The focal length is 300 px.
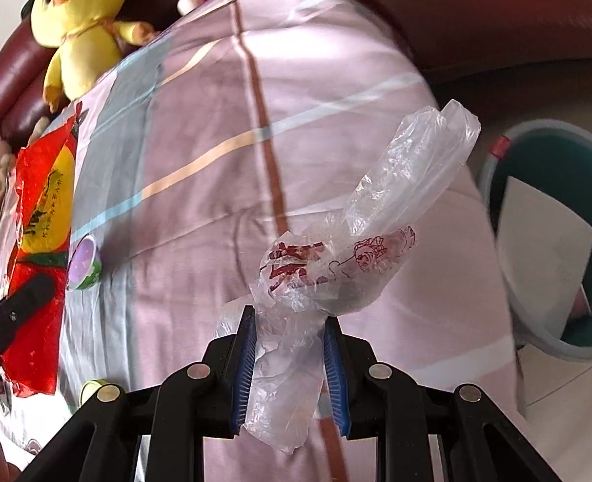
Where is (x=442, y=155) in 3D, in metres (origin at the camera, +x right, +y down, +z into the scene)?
(0.047, -0.027, 0.085)

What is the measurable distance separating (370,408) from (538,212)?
0.283m

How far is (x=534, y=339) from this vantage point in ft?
0.552

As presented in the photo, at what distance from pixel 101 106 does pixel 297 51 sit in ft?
1.369

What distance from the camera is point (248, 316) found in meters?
0.106

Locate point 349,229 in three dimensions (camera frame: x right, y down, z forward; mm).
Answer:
(18, -4, 100)

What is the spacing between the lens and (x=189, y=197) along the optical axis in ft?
0.806

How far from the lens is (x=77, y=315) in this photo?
0.251 m

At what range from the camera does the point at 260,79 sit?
0.275 meters

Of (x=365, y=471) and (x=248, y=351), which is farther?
(x=365, y=471)

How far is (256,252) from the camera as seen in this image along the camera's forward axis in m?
0.201

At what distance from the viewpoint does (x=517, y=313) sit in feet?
0.580

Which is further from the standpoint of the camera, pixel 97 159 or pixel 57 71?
pixel 57 71

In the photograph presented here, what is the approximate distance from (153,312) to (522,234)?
0.335 meters

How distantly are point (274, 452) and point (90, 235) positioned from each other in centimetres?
26.8

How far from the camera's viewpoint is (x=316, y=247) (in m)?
0.103

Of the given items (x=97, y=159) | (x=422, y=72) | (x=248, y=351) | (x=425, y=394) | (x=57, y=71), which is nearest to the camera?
(x=425, y=394)

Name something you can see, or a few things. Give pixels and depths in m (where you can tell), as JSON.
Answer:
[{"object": "bed", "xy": [216, 180], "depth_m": 0.240}, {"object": "clear plastic bag", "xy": [343, 258]}]
